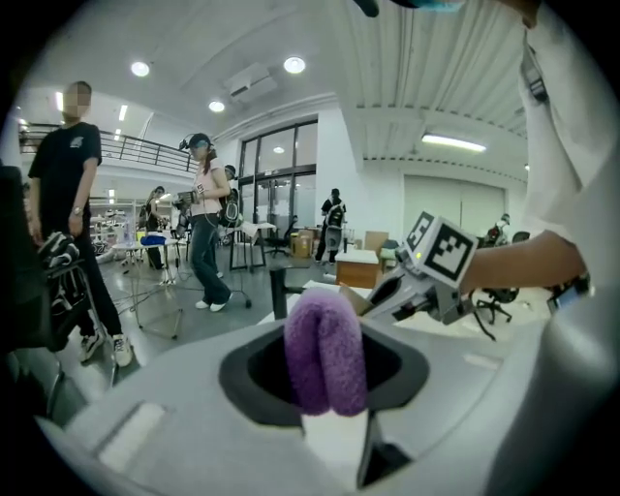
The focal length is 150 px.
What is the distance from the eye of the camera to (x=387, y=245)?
11.774 ft

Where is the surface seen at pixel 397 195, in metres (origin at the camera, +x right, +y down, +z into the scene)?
(2.143, -1.338, 3.534)

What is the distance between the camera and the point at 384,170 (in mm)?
3533

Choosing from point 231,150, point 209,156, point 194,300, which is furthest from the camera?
point 231,150

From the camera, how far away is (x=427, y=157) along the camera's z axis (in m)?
2.870

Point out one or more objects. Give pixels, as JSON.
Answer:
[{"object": "folded purple cloth", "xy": [326, 350]}]

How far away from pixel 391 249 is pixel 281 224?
11.594 feet

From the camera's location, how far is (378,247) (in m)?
3.800

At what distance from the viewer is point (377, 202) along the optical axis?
3.715 metres

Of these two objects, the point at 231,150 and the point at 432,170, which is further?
the point at 231,150

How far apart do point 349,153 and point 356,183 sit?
3.035 ft

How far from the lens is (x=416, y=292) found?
157 mm

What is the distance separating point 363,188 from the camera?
3.757 m

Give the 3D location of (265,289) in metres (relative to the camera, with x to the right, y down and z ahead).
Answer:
(-0.664, 0.569, 1.768)

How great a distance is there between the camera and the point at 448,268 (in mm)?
132

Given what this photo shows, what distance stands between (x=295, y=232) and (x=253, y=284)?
300.0 cm

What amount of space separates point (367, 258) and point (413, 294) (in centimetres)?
134.1

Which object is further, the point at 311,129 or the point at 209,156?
the point at 311,129
